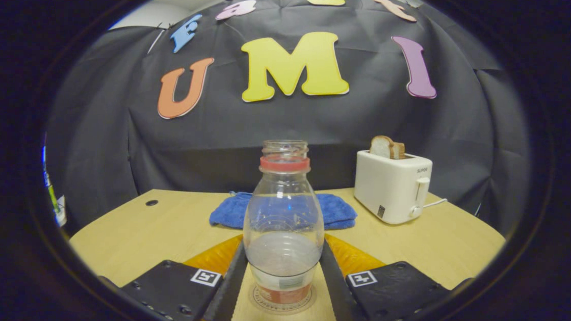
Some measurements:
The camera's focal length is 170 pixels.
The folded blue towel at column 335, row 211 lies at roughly 35.8 centimetres from the camera.
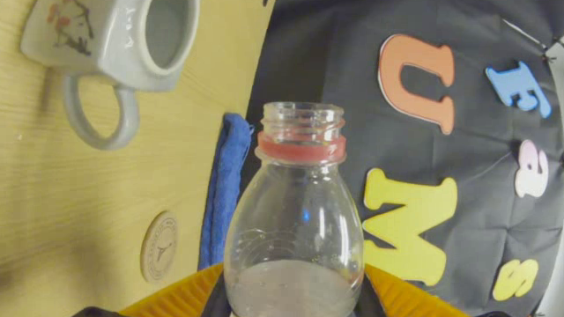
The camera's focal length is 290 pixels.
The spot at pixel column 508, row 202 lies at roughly 75.5 centimetres from the camera.
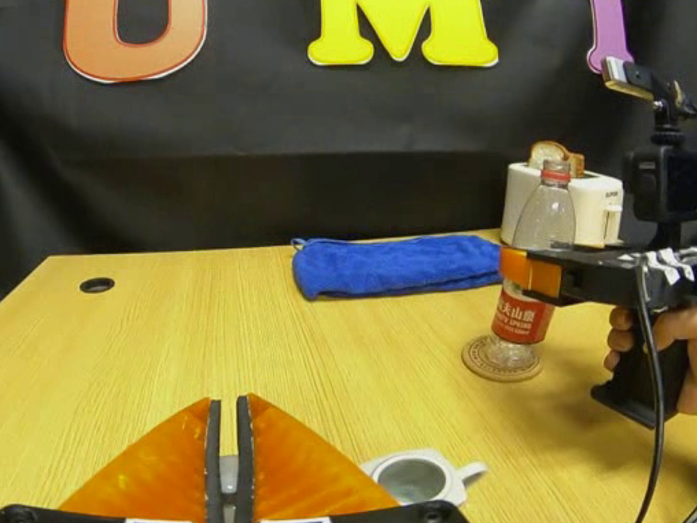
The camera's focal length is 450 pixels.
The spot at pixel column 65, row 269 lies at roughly 58.3 centimetres from the camera.
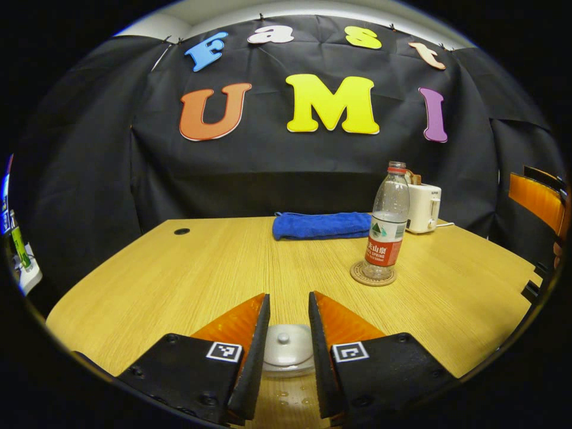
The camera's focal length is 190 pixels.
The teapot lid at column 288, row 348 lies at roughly 9.3 centimetres from the camera.
